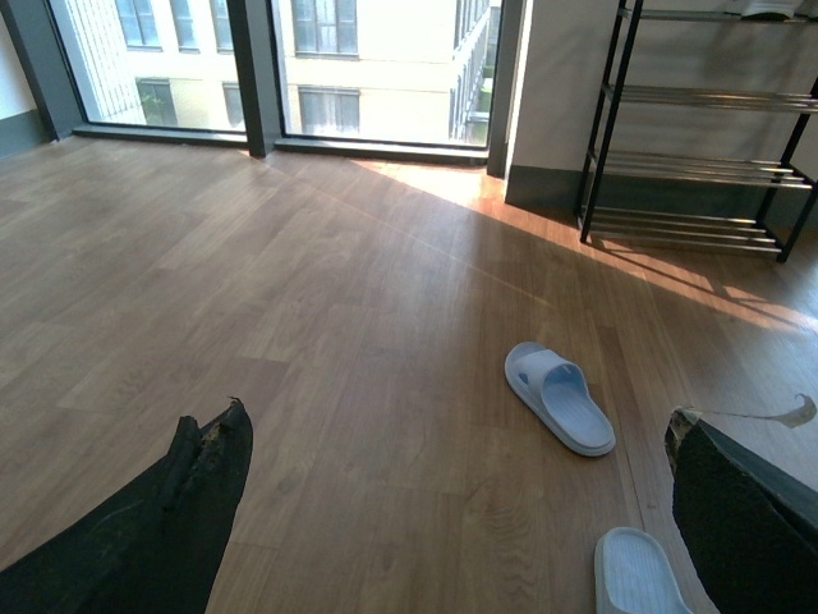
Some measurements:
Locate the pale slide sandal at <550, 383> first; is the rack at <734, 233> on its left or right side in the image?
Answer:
right
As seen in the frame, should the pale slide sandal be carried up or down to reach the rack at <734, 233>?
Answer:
up
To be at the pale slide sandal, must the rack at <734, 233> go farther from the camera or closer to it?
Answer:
closer
